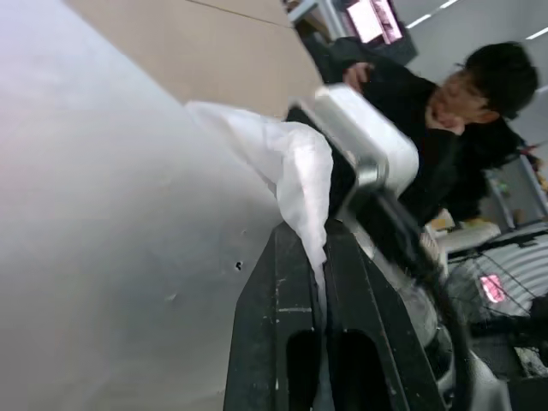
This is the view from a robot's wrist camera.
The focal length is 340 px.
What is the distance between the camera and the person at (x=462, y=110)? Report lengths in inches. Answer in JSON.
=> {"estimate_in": 36.0}
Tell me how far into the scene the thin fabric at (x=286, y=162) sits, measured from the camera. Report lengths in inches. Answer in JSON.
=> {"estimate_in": 3.5}
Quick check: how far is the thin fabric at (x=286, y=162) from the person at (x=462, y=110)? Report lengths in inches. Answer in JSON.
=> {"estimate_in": 39.5}
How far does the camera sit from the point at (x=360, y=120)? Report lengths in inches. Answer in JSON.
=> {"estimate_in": 4.8}
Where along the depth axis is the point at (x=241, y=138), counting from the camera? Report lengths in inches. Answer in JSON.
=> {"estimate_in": 4.3}
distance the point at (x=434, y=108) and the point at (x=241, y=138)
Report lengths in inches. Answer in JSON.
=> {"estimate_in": 38.2}
